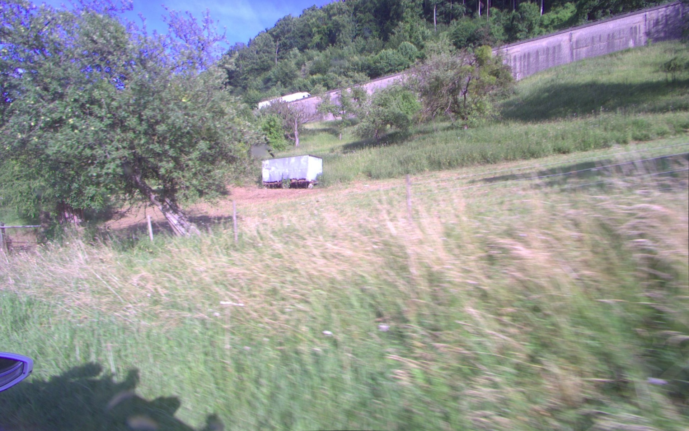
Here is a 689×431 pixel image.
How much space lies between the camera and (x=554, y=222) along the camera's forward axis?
4.39m

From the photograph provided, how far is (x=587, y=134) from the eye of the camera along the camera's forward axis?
70.7ft

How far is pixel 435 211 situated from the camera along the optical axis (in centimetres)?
1136

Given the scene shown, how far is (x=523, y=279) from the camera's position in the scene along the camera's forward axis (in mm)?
3629

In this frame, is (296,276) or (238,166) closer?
(296,276)

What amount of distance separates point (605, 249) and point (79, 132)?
8.35 metres

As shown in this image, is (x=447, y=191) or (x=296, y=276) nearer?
(x=296, y=276)

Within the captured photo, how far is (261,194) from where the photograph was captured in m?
26.9

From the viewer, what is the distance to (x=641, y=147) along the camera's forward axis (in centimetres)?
1601

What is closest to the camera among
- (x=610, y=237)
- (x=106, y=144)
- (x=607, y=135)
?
(x=610, y=237)

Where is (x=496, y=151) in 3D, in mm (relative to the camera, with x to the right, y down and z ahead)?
(10036, -4508, 23366)

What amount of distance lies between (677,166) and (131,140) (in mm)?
14328

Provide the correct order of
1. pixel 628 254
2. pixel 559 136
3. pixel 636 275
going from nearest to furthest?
pixel 636 275, pixel 628 254, pixel 559 136

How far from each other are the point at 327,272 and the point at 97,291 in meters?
4.36

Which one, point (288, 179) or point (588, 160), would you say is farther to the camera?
point (288, 179)

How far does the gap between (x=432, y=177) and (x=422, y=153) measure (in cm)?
570

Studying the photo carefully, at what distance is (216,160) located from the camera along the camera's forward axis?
11.5 m

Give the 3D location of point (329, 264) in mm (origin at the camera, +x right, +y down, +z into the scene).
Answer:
(-193, 508, 4427)

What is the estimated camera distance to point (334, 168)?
31.3 m

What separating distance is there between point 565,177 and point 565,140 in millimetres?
11640

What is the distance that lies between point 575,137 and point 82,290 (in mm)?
24998

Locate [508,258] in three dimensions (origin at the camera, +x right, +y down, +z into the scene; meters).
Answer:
(1.81, 0.38, 3.91)

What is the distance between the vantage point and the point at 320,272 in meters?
4.72
